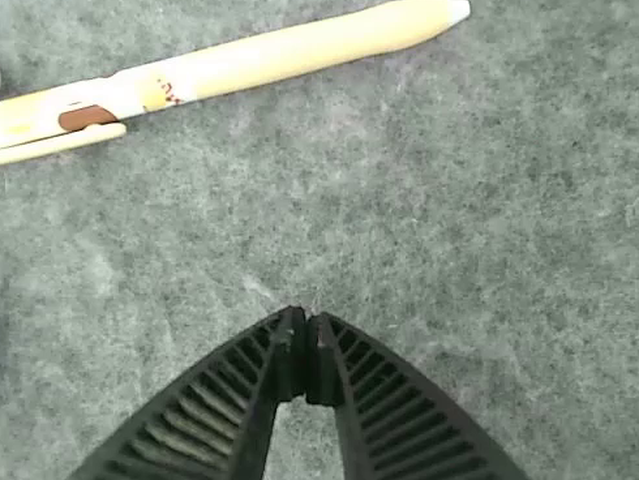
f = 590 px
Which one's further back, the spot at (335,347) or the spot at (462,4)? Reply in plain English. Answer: The spot at (462,4) is deeper.
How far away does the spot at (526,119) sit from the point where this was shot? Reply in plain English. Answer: The depth is 0.143 m.
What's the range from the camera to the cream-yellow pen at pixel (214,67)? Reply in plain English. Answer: Close to 0.144 m.
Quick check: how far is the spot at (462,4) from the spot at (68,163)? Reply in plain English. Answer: They're about 0.106 m apart.
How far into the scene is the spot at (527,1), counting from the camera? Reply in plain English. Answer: The spot at (527,1) sits about 0.148 m away.
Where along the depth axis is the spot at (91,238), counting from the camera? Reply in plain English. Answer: Estimated at 0.147 m.
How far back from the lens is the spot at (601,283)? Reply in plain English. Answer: Looks like 0.136 m.
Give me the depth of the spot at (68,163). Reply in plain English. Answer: That's 0.150 m.
